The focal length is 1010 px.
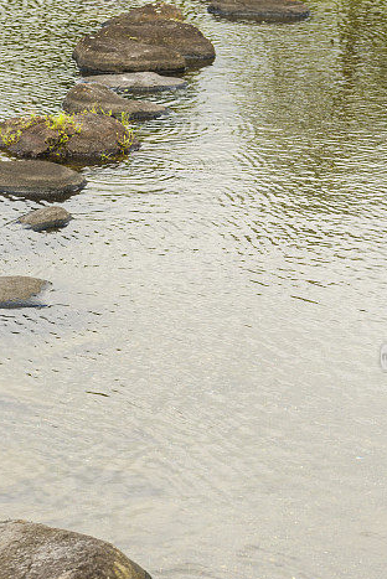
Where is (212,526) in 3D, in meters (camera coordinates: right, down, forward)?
(0.13, 1.66, 6.98)

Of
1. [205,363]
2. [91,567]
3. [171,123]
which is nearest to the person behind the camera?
[91,567]

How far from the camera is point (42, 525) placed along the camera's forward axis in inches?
259

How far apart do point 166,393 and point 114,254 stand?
300cm

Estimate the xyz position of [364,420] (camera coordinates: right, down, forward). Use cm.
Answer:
(140, 108, 821)

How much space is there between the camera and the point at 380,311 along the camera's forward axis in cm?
990

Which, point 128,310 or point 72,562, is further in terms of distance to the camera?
point 128,310

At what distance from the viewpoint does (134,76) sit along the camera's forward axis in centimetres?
1722

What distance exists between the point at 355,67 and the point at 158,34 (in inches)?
143

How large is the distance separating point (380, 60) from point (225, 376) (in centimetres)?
1141

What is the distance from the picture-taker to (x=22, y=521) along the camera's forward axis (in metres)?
6.64

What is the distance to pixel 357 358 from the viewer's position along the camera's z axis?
909cm

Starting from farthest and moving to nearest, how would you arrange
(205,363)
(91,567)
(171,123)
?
(171,123)
(205,363)
(91,567)

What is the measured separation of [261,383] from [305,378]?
1.32 feet

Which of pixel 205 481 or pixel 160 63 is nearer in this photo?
pixel 205 481

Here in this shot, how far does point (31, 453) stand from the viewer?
306 inches

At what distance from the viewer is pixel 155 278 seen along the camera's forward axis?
10683 mm

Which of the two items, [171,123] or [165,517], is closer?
[165,517]

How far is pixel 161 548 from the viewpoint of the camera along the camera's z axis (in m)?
6.77

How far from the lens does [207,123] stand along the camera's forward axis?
604 inches

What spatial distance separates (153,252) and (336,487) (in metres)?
4.58

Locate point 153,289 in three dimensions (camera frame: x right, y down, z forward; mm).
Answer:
(-413, 3, 10441)

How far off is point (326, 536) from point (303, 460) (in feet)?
2.97
